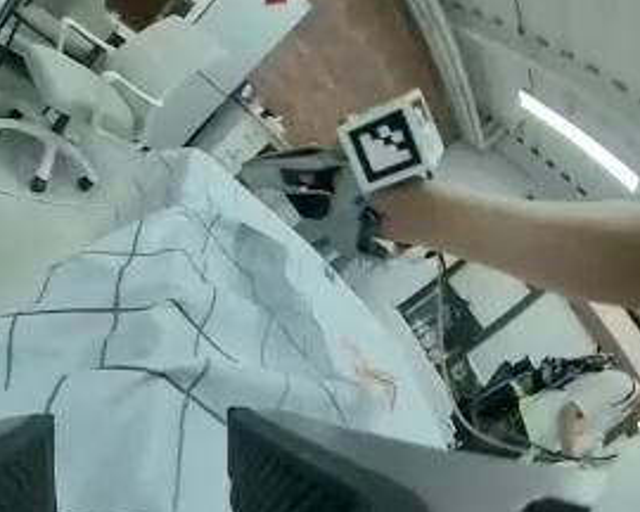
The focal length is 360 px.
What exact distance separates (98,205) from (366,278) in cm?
405.9

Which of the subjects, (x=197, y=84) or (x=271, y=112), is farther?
(x=271, y=112)

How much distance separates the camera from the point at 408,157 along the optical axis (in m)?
0.33

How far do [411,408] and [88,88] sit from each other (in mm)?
1291

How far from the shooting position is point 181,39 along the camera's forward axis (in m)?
1.25

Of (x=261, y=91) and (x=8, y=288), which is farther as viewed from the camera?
(x=261, y=91)

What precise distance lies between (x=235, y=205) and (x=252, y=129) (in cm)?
235.0

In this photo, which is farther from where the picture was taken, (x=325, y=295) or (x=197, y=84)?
(x=197, y=84)

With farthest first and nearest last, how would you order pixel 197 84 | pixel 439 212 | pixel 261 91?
pixel 261 91
pixel 197 84
pixel 439 212

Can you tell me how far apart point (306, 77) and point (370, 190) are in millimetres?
3210

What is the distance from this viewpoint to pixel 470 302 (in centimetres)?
464.7

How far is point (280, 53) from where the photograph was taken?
2.86m

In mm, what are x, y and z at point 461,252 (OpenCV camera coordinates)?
(133, -3, 364)

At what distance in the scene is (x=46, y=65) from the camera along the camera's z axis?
871mm

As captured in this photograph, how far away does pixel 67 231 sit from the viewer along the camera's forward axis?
1029 mm

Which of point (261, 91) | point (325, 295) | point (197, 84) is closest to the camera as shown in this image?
point (325, 295)

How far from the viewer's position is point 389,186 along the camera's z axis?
14.12 inches

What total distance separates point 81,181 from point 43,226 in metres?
0.40

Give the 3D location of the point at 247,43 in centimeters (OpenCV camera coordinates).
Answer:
(-35.3, -134.2, 208.4)

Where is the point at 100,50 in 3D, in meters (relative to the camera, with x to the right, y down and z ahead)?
(-0.915, -0.985, 1.291)

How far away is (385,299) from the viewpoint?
15.989 feet

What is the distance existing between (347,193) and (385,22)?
356.1 cm

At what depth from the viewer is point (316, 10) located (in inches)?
108.72
